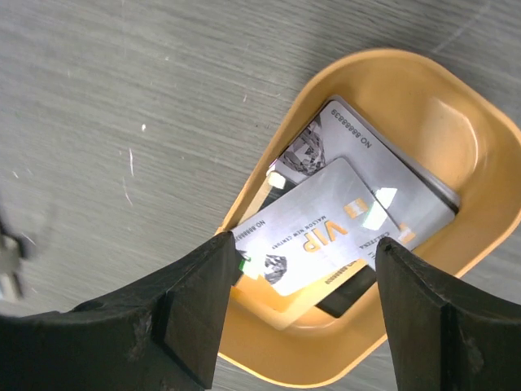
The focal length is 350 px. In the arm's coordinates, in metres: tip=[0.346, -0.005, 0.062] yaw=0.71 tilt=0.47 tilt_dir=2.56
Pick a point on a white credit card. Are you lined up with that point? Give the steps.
White credit card: at (318, 230)
Going straight down, the gripper lands at: (314, 204)
Error right in the image ≈ 0.003 m
Error up in the image ≈ -0.015 m
Image right, in the arm's axes = (cos(yaw), sin(yaw)) = (cos(0.71), sin(0.71)) = (0.758, 0.652)
Image up, in the arm's axes = (-sin(yaw), cos(yaw)) = (-0.652, 0.758)
Move = error right × image right + error up × image up = 0.003 × (0.758, 0.652) + (-0.015) × (-0.652, 0.758) = (0.012, -0.009) m
Target = tip + move = (0.346, -0.005) + (0.012, -0.009) = (0.358, -0.014) m
Length of the move = √(0.012² + (-0.009)²) = 0.015 m
Lined up (within 0.02 m)? 0.015 < 0.02, so yes
